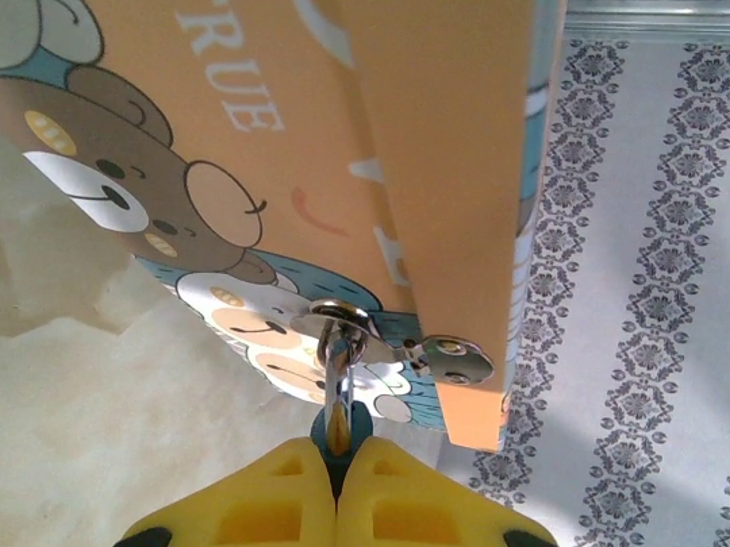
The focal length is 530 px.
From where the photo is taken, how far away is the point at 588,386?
66.7cm

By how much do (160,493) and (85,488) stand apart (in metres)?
0.030

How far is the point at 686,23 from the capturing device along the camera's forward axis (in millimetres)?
678

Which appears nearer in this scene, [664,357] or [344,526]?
[344,526]

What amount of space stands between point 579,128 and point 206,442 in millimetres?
690

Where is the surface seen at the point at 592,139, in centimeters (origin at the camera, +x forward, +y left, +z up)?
(70.8, -29.5, 17.4)

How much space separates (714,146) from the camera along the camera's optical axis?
2.180 feet

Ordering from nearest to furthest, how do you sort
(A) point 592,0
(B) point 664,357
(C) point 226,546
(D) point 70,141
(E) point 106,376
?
(C) point 226,546
(D) point 70,141
(E) point 106,376
(B) point 664,357
(A) point 592,0

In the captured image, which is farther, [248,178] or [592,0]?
[592,0]

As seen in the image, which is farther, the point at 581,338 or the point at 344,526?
the point at 581,338

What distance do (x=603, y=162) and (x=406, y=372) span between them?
0.677 meters

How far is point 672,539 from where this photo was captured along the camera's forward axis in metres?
0.619

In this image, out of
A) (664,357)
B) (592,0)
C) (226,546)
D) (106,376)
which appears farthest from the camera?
(592,0)

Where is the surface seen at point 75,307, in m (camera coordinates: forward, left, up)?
(0.104, 0.059, -0.007)

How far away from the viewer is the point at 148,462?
136 millimetres

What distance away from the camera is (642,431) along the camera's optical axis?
2.110 feet

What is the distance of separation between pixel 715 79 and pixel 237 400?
2.438 feet

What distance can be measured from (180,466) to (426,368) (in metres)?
0.085

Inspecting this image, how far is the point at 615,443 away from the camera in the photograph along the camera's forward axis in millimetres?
650

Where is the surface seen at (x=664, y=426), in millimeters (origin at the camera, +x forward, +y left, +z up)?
(637, -349, -179)

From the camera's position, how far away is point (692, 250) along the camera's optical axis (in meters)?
0.655

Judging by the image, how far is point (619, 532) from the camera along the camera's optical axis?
0.635 m

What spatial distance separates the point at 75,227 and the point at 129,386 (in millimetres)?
43
